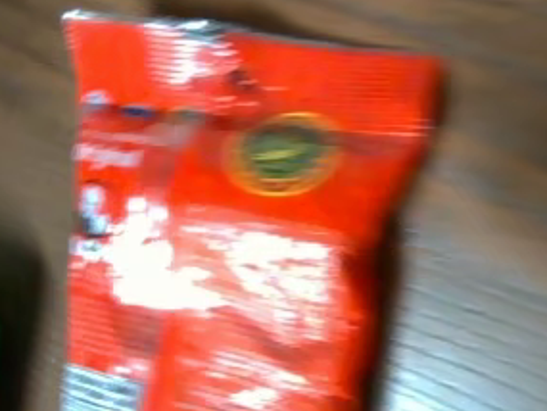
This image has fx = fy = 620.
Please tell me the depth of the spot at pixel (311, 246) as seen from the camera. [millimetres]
158 mm
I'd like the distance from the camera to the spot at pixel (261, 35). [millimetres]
183 mm
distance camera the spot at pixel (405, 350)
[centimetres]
17.4 cm
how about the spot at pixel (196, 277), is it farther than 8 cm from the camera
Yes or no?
yes
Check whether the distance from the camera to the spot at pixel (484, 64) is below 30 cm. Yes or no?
yes
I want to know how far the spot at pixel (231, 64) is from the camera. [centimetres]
18.5 cm
